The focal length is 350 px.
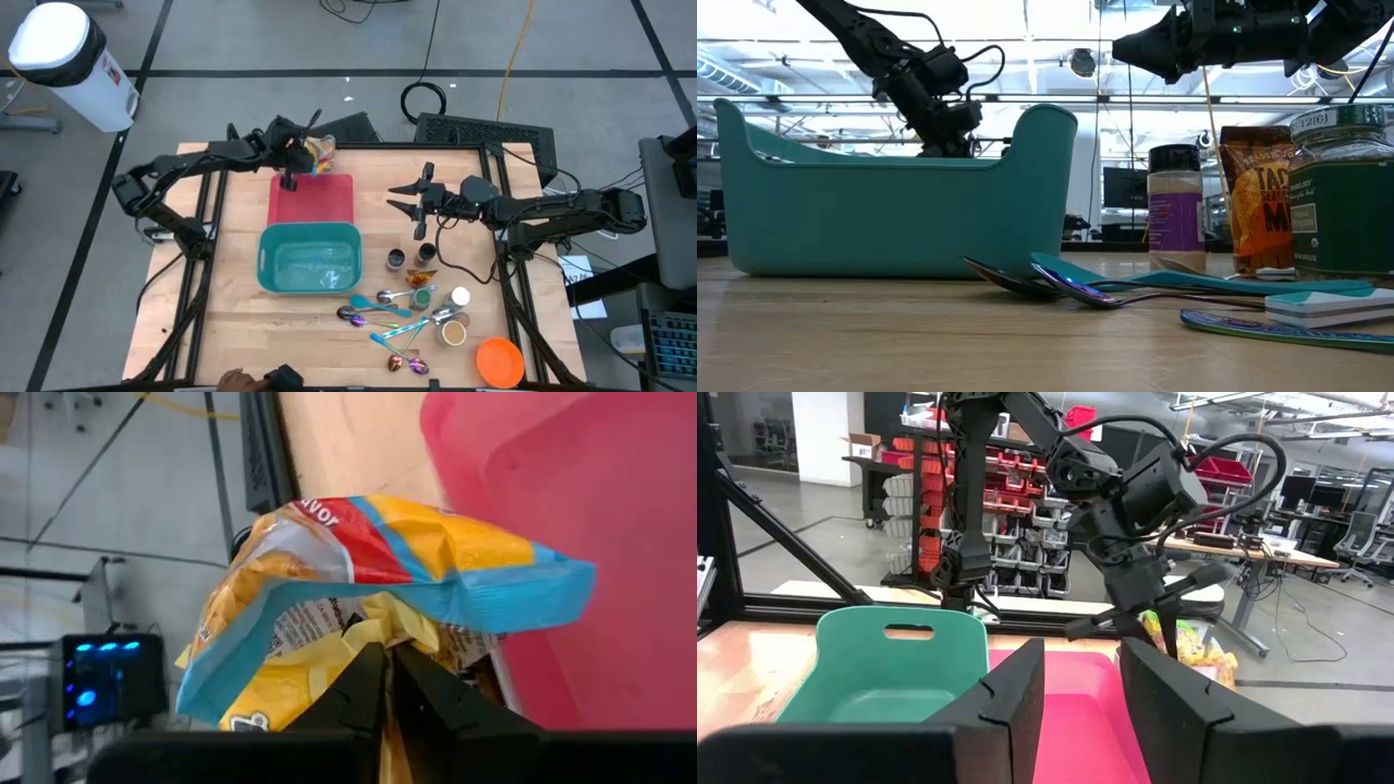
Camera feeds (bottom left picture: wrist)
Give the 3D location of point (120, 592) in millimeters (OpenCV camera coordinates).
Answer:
(-1639, 9, 2493)

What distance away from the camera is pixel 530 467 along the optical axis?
19.8 cm

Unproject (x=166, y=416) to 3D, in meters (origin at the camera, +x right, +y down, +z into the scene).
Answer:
(-1.226, -1.160, 2.311)

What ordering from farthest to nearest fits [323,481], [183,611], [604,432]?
1. [183,611]
2. [323,481]
3. [604,432]

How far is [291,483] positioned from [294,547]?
227mm

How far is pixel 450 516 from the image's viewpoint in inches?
4.01

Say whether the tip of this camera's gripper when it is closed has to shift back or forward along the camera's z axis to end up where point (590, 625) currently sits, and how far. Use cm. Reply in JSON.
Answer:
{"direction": "forward", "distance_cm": 6.6}

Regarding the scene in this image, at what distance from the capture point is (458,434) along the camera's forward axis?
0.187m

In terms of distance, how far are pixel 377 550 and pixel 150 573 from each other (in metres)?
2.530

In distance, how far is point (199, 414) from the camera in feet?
6.777

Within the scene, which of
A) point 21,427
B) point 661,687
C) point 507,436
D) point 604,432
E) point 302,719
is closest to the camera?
point 302,719

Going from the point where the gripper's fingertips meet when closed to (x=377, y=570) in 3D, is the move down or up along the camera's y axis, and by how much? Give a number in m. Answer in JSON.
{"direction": "up", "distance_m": 0.025}

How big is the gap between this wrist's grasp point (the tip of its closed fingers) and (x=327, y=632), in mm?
20

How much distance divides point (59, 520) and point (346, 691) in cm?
440.6

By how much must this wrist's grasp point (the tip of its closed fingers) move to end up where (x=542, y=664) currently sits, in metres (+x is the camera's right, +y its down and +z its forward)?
(0.089, 0.018, 0.071)

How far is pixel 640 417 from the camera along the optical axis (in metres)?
0.170

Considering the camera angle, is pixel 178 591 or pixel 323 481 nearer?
pixel 323 481

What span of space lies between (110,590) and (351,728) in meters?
3.085

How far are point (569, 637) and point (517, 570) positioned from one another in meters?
0.120

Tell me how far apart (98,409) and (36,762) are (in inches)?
110.35

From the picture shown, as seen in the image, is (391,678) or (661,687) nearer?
(391,678)

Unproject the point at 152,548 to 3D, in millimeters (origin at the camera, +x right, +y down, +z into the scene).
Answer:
(-1286, -282, 2272)

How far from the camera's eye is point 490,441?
212mm

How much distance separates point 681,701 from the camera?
154 mm

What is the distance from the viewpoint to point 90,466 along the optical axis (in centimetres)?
304.4

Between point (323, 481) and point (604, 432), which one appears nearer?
point (604, 432)

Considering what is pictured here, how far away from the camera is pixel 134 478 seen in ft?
8.242
